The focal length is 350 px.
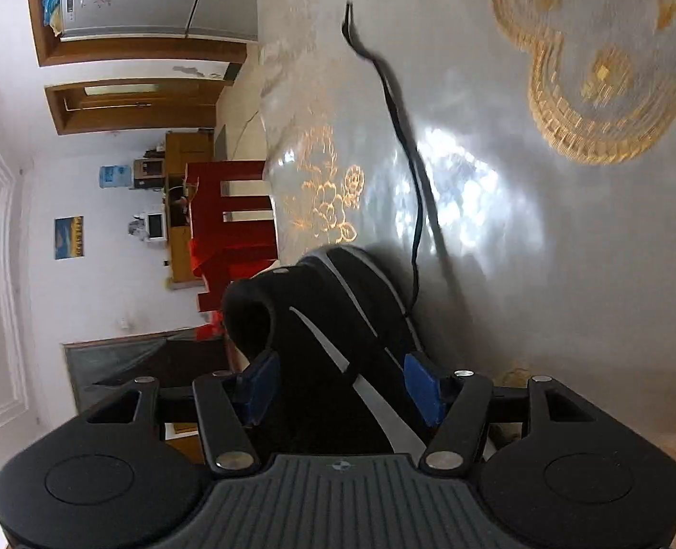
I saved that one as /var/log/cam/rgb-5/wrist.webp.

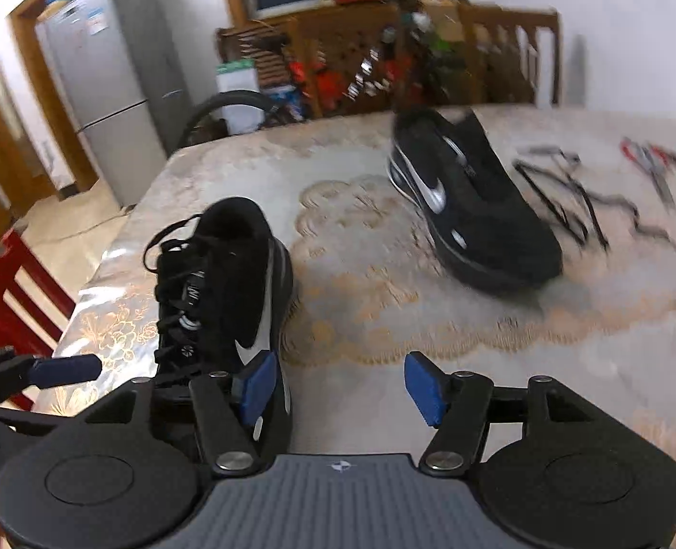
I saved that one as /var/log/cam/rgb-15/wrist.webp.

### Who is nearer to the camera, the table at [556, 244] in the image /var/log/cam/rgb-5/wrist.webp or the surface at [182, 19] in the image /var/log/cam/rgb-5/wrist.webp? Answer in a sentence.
Comparing the table at [556, 244] in the image /var/log/cam/rgb-5/wrist.webp with the surface at [182, 19] in the image /var/log/cam/rgb-5/wrist.webp, the nearer to the camera is the table at [556, 244] in the image /var/log/cam/rgb-5/wrist.webp.

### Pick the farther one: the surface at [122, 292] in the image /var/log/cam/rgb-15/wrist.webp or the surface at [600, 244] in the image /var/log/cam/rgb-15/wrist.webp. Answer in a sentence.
When the surface at [122, 292] in the image /var/log/cam/rgb-15/wrist.webp and the surface at [600, 244] in the image /var/log/cam/rgb-15/wrist.webp are compared by camera distance, the farther is the surface at [122, 292] in the image /var/log/cam/rgb-15/wrist.webp.

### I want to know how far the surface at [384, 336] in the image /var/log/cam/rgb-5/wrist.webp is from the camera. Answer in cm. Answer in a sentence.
The scene depth at the surface at [384, 336] in the image /var/log/cam/rgb-5/wrist.webp is 16.2cm.

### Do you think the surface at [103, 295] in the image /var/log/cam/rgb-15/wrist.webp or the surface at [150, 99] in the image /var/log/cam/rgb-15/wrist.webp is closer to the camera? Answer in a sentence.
Checking the surface at [103, 295] in the image /var/log/cam/rgb-15/wrist.webp against the surface at [150, 99] in the image /var/log/cam/rgb-15/wrist.webp, the one with less depth is the surface at [103, 295] in the image /var/log/cam/rgb-15/wrist.webp.

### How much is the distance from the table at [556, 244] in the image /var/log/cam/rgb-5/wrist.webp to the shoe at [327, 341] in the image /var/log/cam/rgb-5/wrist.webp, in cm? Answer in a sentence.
Measured point to point, the table at [556, 244] in the image /var/log/cam/rgb-5/wrist.webp and the shoe at [327, 341] in the image /var/log/cam/rgb-5/wrist.webp are 10.1cm apart.

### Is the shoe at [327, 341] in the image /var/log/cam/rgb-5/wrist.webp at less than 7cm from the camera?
no

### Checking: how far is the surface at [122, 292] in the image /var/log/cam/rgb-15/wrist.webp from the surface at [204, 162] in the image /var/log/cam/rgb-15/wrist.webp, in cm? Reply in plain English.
Straight-line distance, the surface at [122, 292] in the image /var/log/cam/rgb-15/wrist.webp to the surface at [204, 162] in the image /var/log/cam/rgb-15/wrist.webp: 32.7cm.

